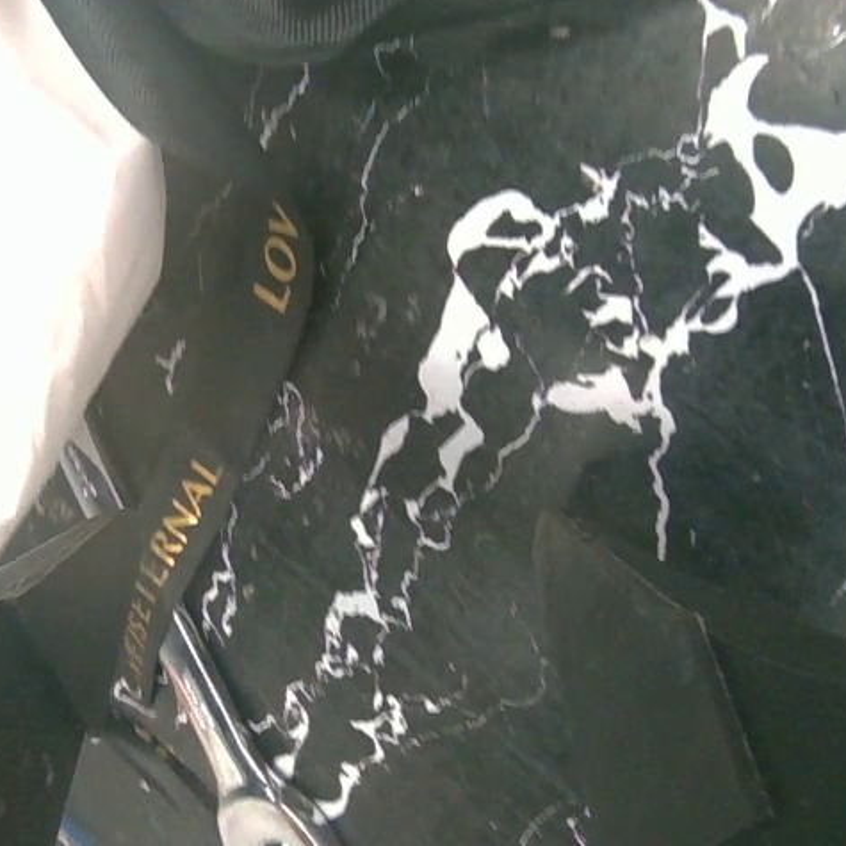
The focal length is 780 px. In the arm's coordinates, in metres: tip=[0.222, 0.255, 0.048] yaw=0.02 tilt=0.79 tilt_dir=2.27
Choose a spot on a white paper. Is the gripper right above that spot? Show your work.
White paper: at (0, 289)
Where the gripper would land: (419, 471)
Offset right in the image ≈ -0.060 m
Offset up in the image ≈ 0.044 m
Image right, in the arm's axes = (cos(yaw), sin(yaw)) = (cos(0.02), sin(0.02)) = (1.000, 0.020)
Image up, in the arm's axes = (-sin(yaw), cos(yaw)) = (-0.020, 1.000)
Move = offset right * image right + offset up * image up = -0.060 * (1.000, 0.020) + 0.044 * (-0.020, 1.000) = (-0.061, 0.043) m
Target = tip + move = (0.222, 0.255) + (-0.061, 0.043) = (0.161, 0.298) m
Length of the move = sqrt((-0.061)^2 + 0.043^2) = 0.075 m
Lined up (within 0.02 m)? 0.075 >= 0.02, so no
